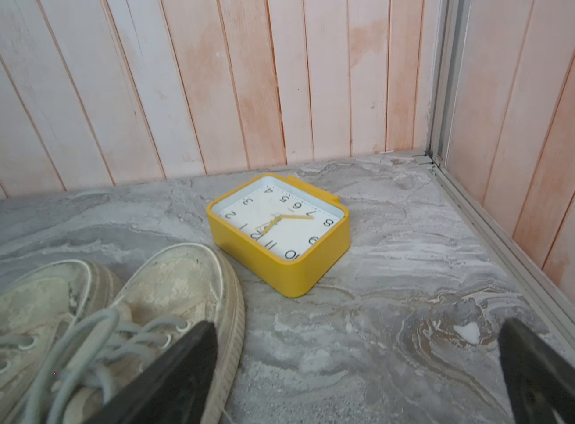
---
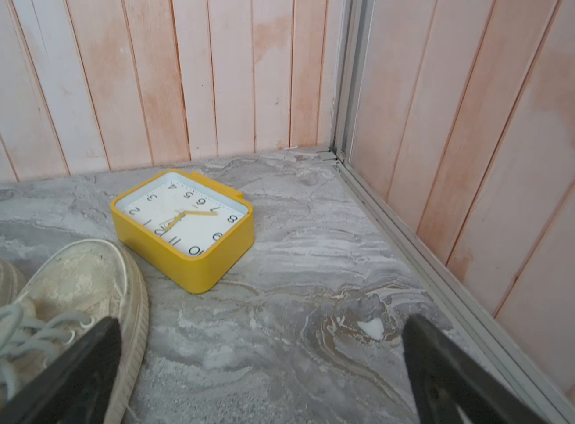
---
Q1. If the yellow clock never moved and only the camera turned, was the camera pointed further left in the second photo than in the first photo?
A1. no

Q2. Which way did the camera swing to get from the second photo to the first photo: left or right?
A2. left

